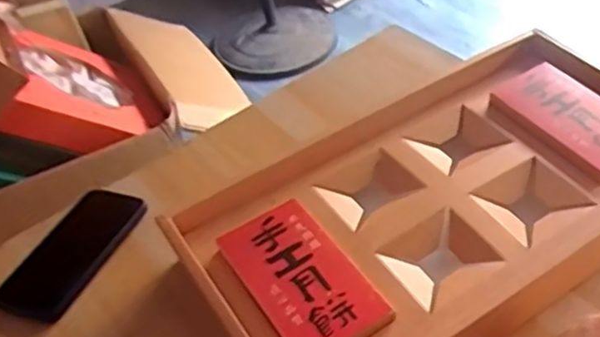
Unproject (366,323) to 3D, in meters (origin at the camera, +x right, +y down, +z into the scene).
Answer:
(0.054, 0.125, 0.517)

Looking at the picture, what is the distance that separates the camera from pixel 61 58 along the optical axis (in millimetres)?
1546

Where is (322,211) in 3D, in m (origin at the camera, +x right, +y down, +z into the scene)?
(0.024, 0.042, 0.630)

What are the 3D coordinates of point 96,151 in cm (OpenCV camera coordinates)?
(-37.9, -2.8, 137.1)

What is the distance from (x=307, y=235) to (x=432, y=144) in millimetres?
186

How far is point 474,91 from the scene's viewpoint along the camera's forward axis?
2.400 feet

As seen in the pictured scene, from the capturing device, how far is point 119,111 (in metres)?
1.455

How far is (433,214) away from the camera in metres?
0.599

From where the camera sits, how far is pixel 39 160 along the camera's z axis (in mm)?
1353

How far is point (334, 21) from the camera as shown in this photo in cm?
253.7

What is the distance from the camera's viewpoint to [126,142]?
1.354 metres

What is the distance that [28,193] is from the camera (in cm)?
131.1

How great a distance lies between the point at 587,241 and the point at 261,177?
32.1 centimetres

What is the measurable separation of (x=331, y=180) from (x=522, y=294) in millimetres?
249

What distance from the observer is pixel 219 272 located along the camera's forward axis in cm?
60.7

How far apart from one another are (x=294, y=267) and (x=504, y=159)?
24.2cm

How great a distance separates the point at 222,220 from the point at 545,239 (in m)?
0.309

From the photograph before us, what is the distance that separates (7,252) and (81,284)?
0.362 feet
